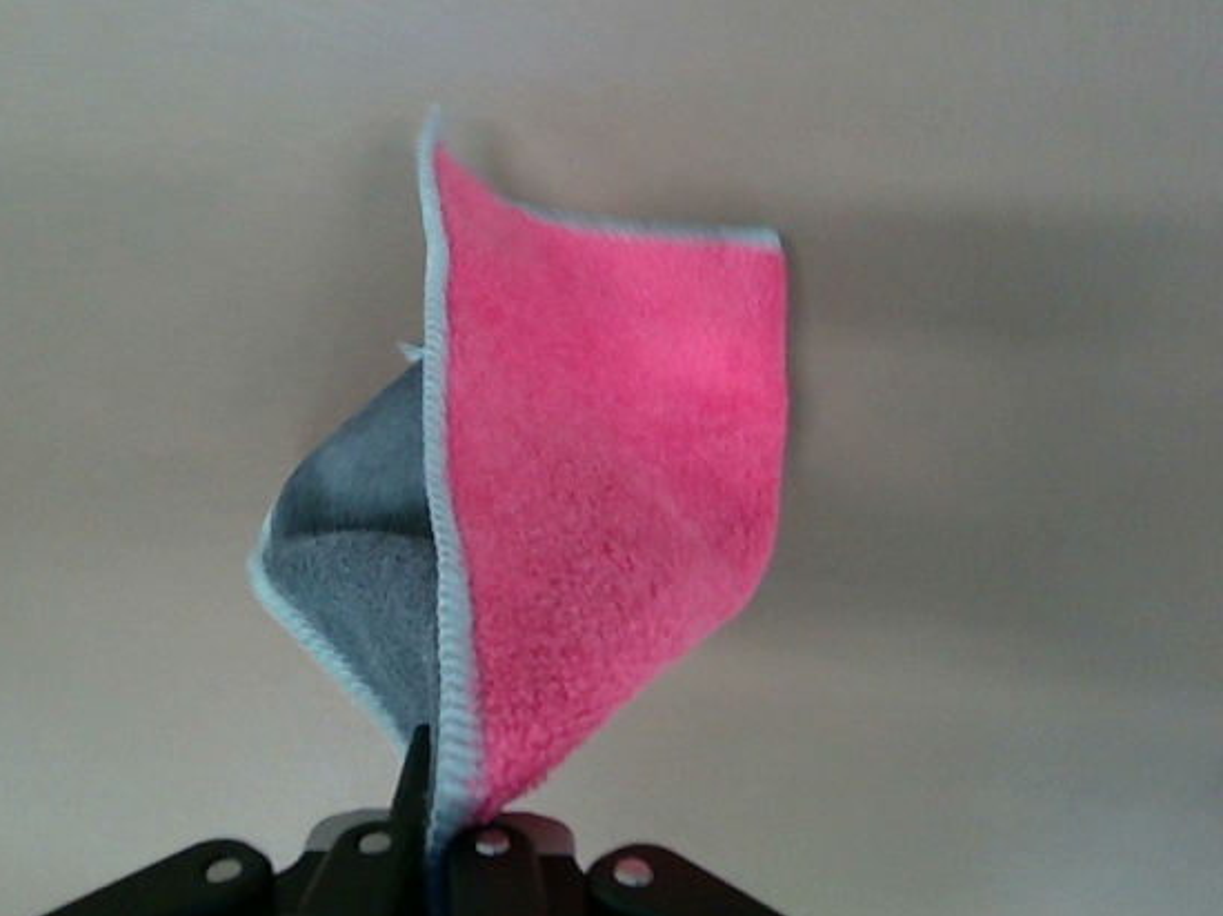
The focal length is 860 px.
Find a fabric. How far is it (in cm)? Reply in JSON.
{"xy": [543, 514], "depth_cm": 16.4}
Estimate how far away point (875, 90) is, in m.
0.220
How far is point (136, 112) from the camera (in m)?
0.250
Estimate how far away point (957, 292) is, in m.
0.238
